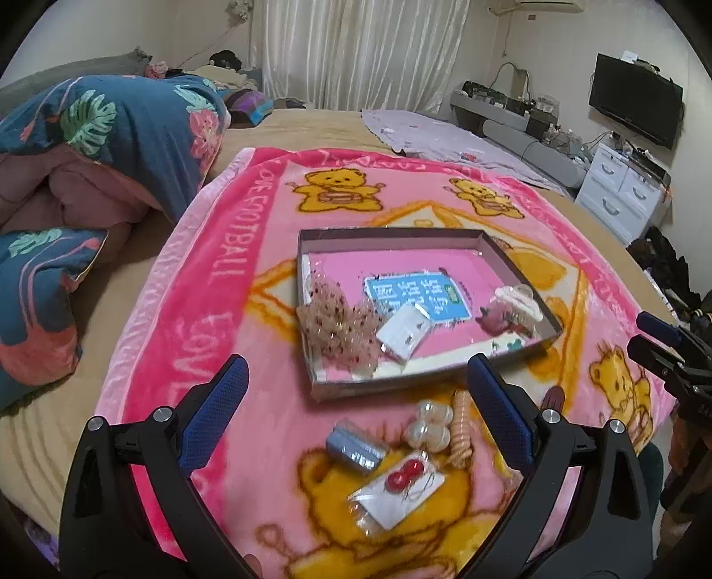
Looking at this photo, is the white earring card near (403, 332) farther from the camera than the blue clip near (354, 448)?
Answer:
yes
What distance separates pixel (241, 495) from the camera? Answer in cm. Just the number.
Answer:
15.4
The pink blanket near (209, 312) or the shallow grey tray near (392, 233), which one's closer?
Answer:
pink blanket
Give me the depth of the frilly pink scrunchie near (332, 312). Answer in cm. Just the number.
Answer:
27.2
